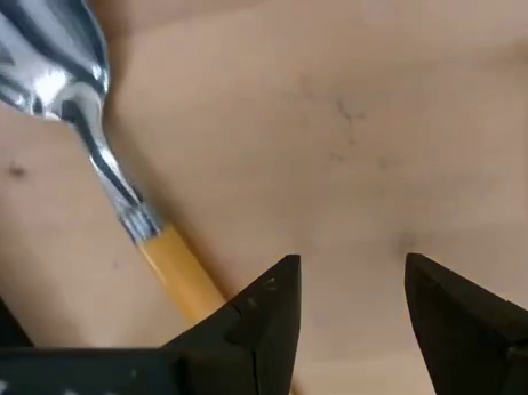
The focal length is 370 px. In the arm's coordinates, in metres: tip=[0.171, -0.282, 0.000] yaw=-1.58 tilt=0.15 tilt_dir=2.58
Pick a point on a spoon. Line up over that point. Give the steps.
Spoon: pixel (85, 112)
Spot straight below the gripper: (349, 267)
Offset right in the image ~ -0.071 m
Offset up in the image ~ 0.046 m
Image right, in the arm's axes = (cos(yaw), sin(yaw)) = (cos(-1.58), sin(-1.58)) = (-0.009, -1.000)
Image up, in the arm's axes = (-sin(yaw), cos(yaw)) = (1.000, -0.009)
Move = offset right * image right + offset up * image up = -0.071 * (-0.009, -1.000) + 0.046 * (1.000, -0.009) = (0.047, 0.071) m
Target = tip + move = (0.171, -0.282) + (0.047, 0.071) = (0.218, -0.211) m
Length of the move = sqrt(0.047**2 + 0.071**2) = 0.085 m
Lined up already (within 0.02 m)? 0.085 >= 0.02, so no
